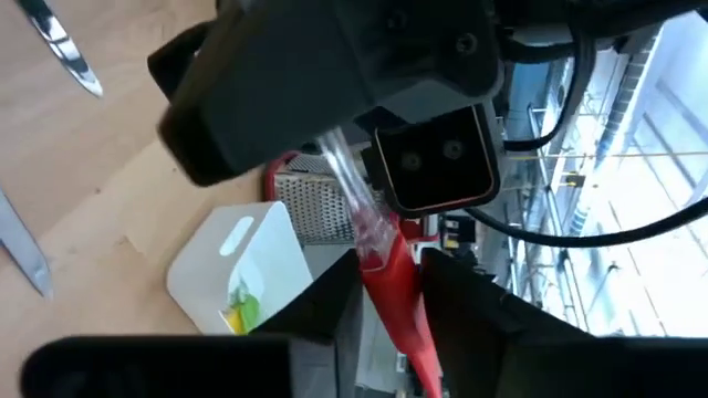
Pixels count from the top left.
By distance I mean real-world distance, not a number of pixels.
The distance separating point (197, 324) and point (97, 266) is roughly 132 mm.
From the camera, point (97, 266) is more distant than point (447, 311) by 212 mm.
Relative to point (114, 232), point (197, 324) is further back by 84 mm.
